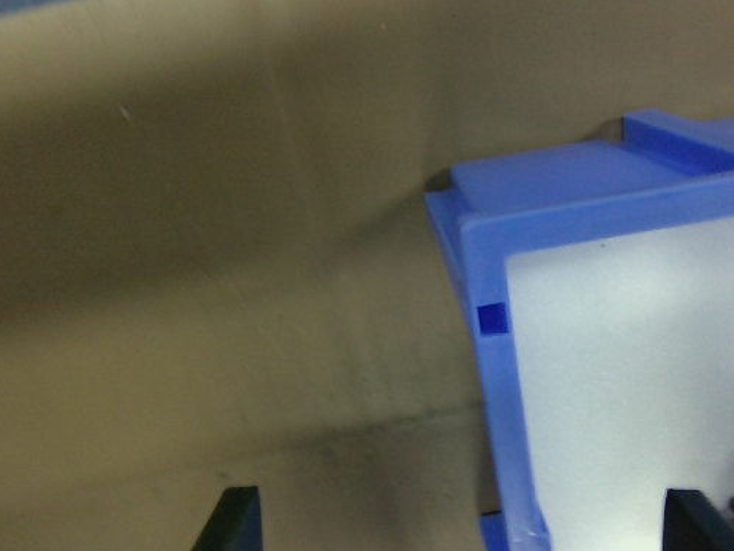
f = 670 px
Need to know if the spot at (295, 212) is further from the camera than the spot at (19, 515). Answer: no
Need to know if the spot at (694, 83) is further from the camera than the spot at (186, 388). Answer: no
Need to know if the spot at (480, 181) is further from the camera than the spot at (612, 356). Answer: no
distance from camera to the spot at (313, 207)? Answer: 31.8 centimetres
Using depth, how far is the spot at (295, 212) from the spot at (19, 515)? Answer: 23.3 centimetres
